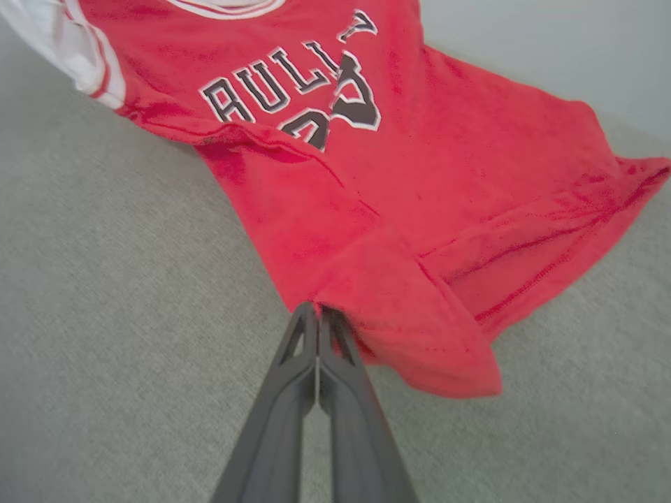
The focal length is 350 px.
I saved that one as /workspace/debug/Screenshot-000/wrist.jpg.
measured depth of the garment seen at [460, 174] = 0.224 m
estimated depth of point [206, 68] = 0.276 m
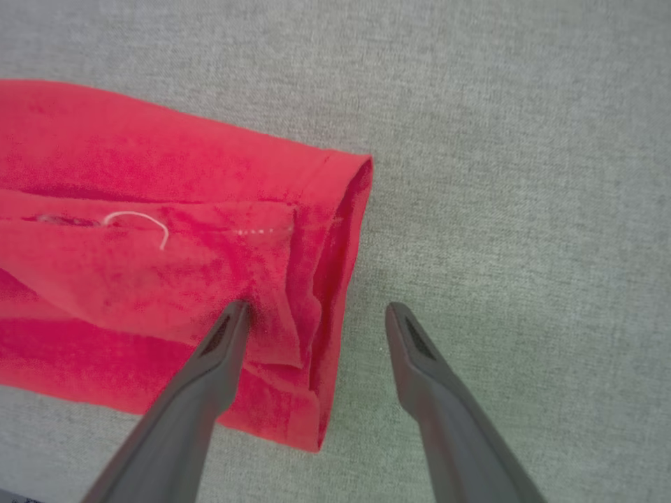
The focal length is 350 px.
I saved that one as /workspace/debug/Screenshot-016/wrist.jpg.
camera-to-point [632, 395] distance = 0.129 m
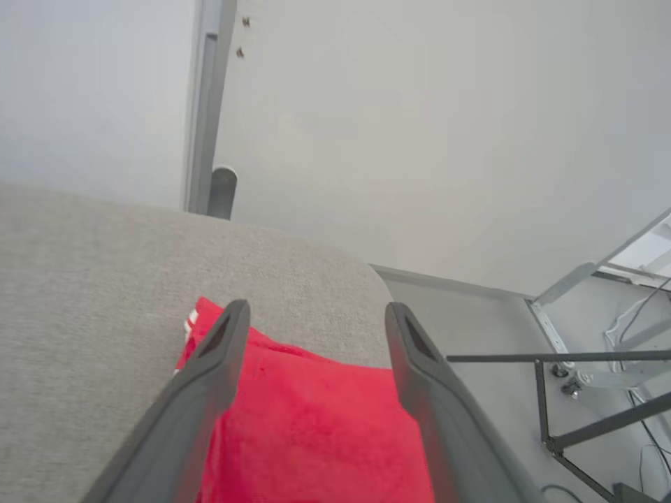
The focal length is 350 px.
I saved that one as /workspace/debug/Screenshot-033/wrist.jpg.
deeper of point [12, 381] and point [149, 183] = point [149, 183]
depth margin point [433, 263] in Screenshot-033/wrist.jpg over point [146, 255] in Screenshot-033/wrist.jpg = 0.614 m
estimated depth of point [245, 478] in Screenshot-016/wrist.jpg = 0.132 m
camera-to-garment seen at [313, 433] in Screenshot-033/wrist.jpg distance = 0.215 m
